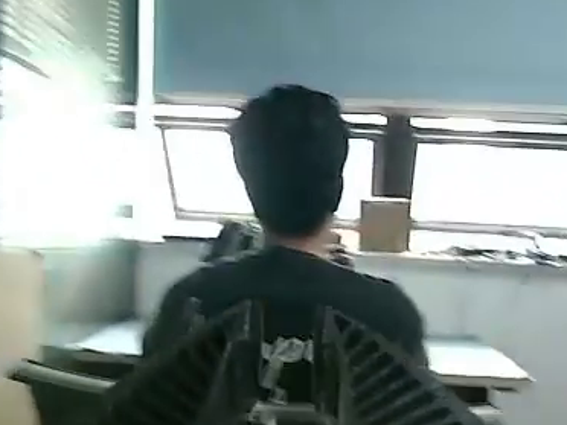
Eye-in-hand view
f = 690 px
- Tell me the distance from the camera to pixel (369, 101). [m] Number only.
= 2.11
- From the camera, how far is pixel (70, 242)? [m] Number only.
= 1.74
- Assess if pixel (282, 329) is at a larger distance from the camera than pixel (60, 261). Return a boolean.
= False
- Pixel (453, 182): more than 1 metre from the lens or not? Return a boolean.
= True
